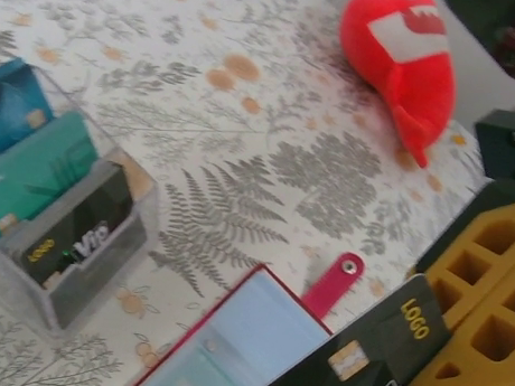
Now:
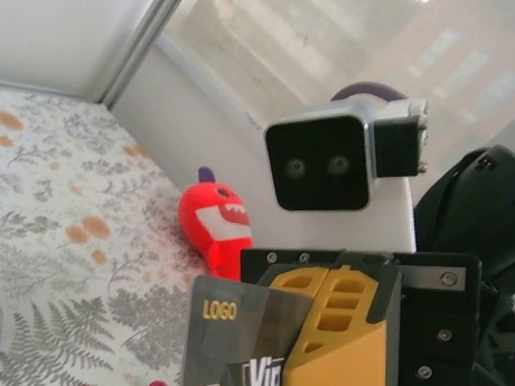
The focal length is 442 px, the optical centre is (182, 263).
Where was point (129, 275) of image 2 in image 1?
[289, 124]
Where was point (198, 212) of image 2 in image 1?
[372, 25]
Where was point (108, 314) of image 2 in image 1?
[272, 176]
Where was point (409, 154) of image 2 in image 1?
moved
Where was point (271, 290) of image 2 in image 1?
moved
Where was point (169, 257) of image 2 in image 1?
[334, 96]
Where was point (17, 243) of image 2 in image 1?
[154, 99]
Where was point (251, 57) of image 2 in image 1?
out of view
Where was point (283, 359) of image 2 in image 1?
moved
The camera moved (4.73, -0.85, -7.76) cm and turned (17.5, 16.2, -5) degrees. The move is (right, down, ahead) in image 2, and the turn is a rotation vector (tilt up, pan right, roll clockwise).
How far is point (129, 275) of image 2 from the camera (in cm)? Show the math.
Match in image 1: (289, 124)
Lens distortion: small
With the camera's turn undone = (289, 124) rotated by (-17.5, -16.2, 5) degrees = (165, 270)
Disparity in x = 165 - 129 = 36 px
Pixels from centre = 165 - 182 = -17 px
Depth = (focal length * move right - pixels from centre * move ahead) / disparity = (442 * 4.73 - (-17) * (-7.76)) / 36 = (2090.66 - 131.92) / 36 = 1958.74 / 36 = 54.4 cm
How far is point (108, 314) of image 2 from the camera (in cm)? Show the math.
Match in image 1: (272, 176)
Lens distortion: small
With the camera's turn undone = (272, 176) rotated by (-17.5, -16.2, 5) degrees = (146, 316)
Disparity in x = 146 - 108 = 38 px
Pixels from centre = 146 - 182 = -36 px
Depth = (focal length * move right - pixels from centre * move ahead) / disparity = (442 * 4.73 - (-36) * (-7.76)) / 38 = (2090.66 - 279.36) / 38 = 1811.3 / 38 = 47.7 cm
